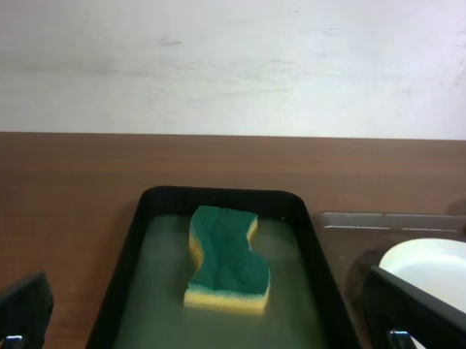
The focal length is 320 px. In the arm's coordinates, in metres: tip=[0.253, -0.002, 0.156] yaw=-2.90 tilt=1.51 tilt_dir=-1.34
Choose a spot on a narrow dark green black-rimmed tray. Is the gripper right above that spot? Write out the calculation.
Narrow dark green black-rimmed tray: at (144, 320)
Spot straight below the gripper: below the image
Error right in the image ≈ -0.047 m
Error up in the image ≈ 0.101 m
Image right, in the arm's axes = (cos(yaw), sin(yaw)) = (cos(-2.90), sin(-2.90)) = (-0.971, -0.239)
Image up, in the arm's axes = (-sin(yaw), cos(yaw)) = (0.239, -0.971)
Move = error right × image right + error up × image up = -0.047 × (-0.971, -0.239) + 0.101 × (0.239, -0.971) = (0.070, -0.087) m
Target = tip + move = (0.253, -0.002) + (0.070, -0.087) = (0.323, -0.089) m
Length of the move = √(0.070² + (-0.087)²) = 0.112 m
Lined up (within 0.02 m)? 0.112 ≥ 0.02, so no
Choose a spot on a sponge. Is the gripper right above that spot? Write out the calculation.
Sponge: at (230, 281)
Spot straight below the gripper: below the image
Error right in the image ≈ 0.025 m
Error up in the image ≈ 0.121 m
Image right, in the arm's axes = (cos(yaw), sin(yaw)) = (cos(-2.90), sin(-2.90)) = (-0.971, -0.239)
Image up, in the arm's axes = (-sin(yaw), cos(yaw)) = (0.239, -0.971)
Move = error right × image right + error up × image up = 0.025 × (-0.971, -0.239) + 0.121 × (0.239, -0.971) = (0.005, -0.123) m
Target = tip + move = (0.253, -0.002) + (0.005, -0.123) = (0.258, -0.125) m
Length of the move = √(0.005² + (-0.123)²) = 0.123 m
Lined up (within 0.02 m)? 0.123 ≥ 0.02, so no
